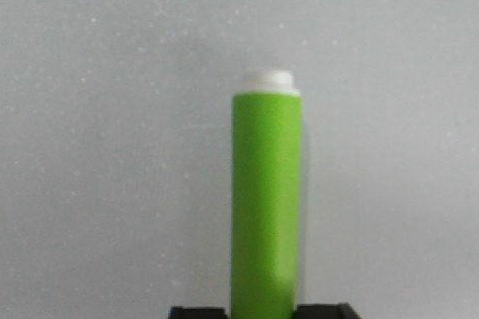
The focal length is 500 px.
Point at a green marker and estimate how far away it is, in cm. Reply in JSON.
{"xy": [266, 116], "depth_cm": 10.1}
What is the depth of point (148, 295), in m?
0.143
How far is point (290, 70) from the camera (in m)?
0.132
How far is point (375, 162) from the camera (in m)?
0.136
